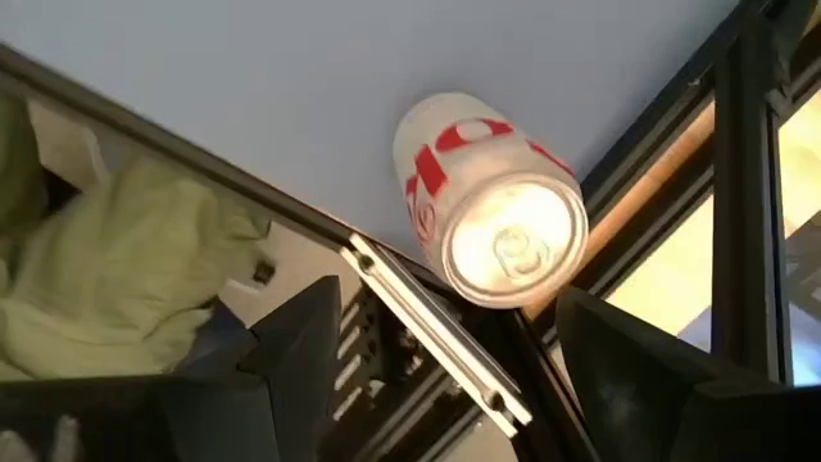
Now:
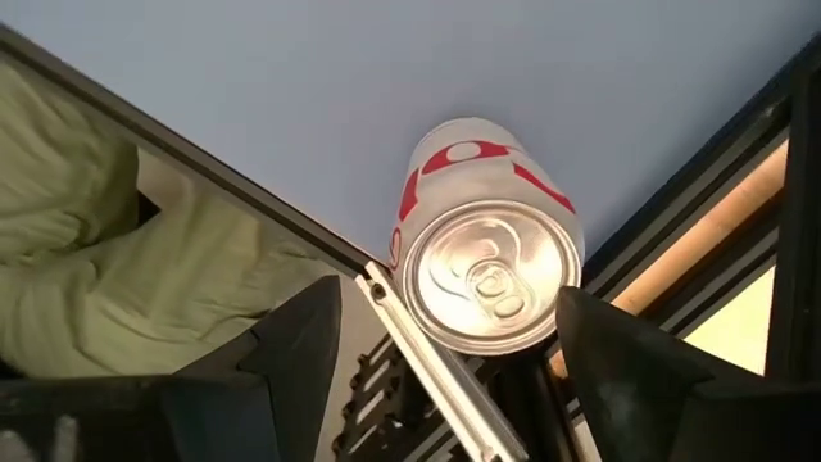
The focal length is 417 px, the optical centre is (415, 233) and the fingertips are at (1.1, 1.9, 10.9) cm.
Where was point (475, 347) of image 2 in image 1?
[496, 301]
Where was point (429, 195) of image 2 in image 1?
[458, 173]
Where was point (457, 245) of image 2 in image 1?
[486, 215]
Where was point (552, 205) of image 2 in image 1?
[562, 175]
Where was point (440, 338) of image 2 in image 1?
[470, 296]
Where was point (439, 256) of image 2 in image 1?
[469, 225]
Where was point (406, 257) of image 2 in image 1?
[444, 230]
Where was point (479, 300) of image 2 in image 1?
[502, 261]
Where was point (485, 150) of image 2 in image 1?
[494, 129]
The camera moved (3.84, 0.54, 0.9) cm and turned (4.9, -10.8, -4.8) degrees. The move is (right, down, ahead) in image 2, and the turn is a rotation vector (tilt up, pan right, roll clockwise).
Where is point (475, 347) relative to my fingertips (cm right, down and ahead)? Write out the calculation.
Match in image 1: (496, 301)
Lens distortion: small
With the camera's turn undone = (496, 301) rotated by (-4.9, 10.8, 4.8) degrees = (576, 354)
Parallax in x = 576 - 475 = 101 px
Pixels from centre = 576 - 415 = 161 px
Depth = (focal length * move right - pixels from centre * move ahead) / parallax = (417 * 3.84 - 161 * 0.9) / 101 = (1601.28 - 144.9) / 101 = 1456.38 / 101 = 14.4 cm
Right of the camera = (x - centre x) * depth / focal length = (475 - 415) * 14.4 / 417 = 2.1 cm
Down from the camera = (y - centre y) * depth / focal length = (347 - 233) * 14.4 / 417 = 3.9 cm
Offset = (right, down, depth) - fingertips = (2.1, 3.9, 14.4) - (1.1, 1.9, 10.9) = (1.0, 2.0, 3.5) cm
Would closing now pinch that exact spot? no
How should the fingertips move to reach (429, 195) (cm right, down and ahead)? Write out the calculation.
Match in image 1: (458, 173)
Lens distortion: small
With the camera's turn undone = (458, 173) rotated by (-4.9, 10.8, 4.8) degrees = (543, 215)
Parallax in x = 543 - 429 = 114 px
Pixels from centre = 543 - 415 = 128 px
Depth = (focal length * move right - pixels from centre * move ahead) / parallax = (417 * 3.84 - 128 * 0.9) / 114 = (1601.28 - 115.2) / 114 = 1486.08 / 114 = 13.0 cm
Right of the camera = (x - centre x) * depth / focal length = (429 - 415) * 13.0 / 417 = 0.4 cm
Down from the camera = (y - centre y) * depth / focal length = (195 - 233) * 13.0 / 417 = -1.2 cm
Offset = (right, down, depth) - fingertips = (0.4, -1.2, 13.0) - (1.1, 1.9, 10.9) = (-0.7, -3.1, 2.1) cm
Would closing now pinch that exact spot? no
